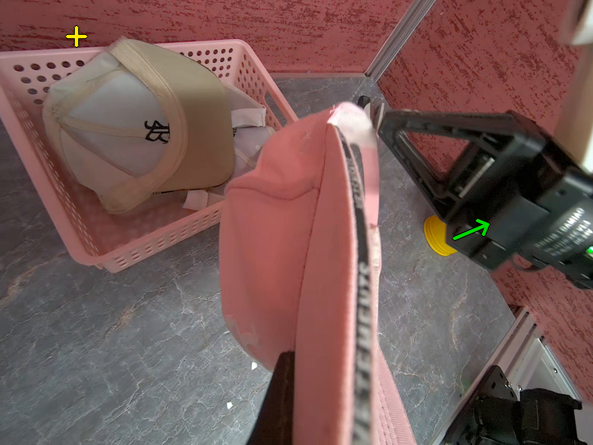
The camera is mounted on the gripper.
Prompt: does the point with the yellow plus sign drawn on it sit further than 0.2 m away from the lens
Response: Yes.

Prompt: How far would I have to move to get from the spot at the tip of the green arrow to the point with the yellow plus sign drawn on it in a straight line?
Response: 0.556 m.

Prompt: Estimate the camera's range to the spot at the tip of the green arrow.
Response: 0.148 m.

